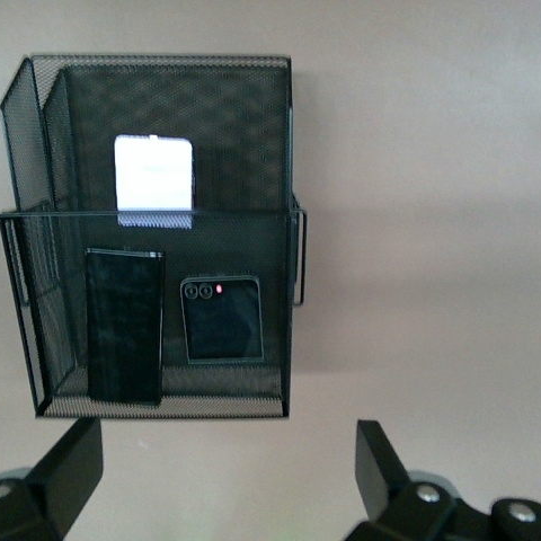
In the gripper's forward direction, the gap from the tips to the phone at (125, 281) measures 23.3 cm.
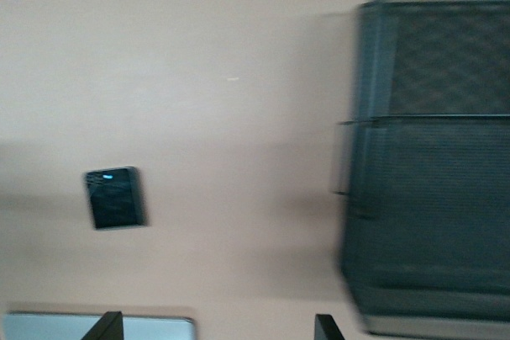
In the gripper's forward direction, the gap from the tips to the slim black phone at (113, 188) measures 29.6 cm.
